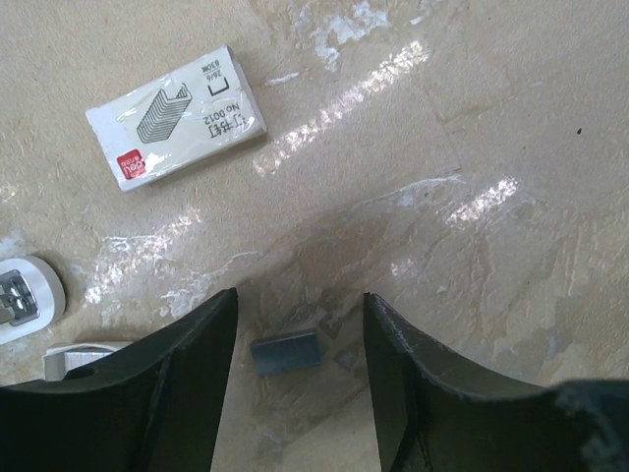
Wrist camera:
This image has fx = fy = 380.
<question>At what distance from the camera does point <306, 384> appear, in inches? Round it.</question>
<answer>approx. 6 in</answer>
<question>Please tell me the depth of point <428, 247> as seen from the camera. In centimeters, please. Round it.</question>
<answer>approx. 15 cm</answer>
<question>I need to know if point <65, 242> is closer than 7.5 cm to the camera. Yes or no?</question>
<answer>no</answer>
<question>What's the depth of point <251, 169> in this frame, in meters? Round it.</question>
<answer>approx. 0.15 m</answer>
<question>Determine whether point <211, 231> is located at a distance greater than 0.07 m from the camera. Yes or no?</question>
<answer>yes</answer>
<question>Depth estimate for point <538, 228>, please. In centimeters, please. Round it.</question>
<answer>approx. 15 cm</answer>
